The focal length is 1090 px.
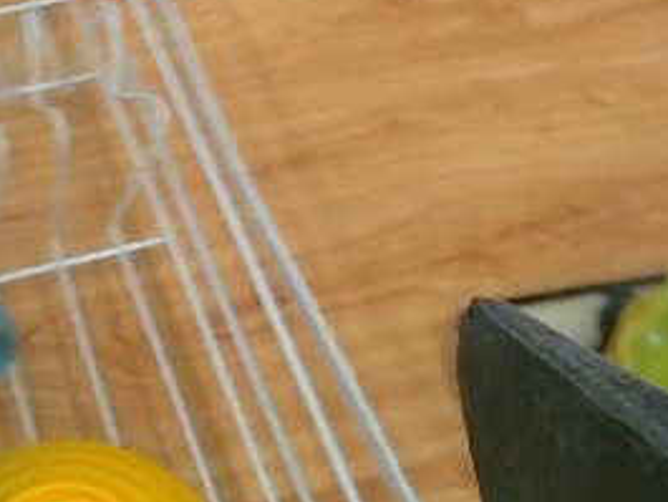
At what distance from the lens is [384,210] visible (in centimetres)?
55.2

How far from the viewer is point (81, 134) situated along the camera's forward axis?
0.548 metres

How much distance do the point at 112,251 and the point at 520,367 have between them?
374mm

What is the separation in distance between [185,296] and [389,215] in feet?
0.371

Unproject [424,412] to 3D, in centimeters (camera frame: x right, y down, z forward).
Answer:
(3.7, 6.9, 48.9)

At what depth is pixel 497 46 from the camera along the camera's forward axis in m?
0.635

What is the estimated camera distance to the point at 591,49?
64.7 cm

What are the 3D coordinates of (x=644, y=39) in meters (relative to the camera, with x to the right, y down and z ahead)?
(0.175, -0.123, 0.658)

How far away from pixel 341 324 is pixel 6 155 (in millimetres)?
186

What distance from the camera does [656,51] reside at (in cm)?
65.3

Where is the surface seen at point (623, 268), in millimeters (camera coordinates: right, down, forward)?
(136, 8, 556)

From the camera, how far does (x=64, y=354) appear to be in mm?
472

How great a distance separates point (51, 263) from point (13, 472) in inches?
5.03

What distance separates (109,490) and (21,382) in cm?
11.2

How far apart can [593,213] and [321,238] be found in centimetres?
14.1

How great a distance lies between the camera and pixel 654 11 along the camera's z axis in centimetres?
67.4

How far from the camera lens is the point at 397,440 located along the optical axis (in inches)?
18.83

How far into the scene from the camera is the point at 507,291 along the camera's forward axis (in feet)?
1.755
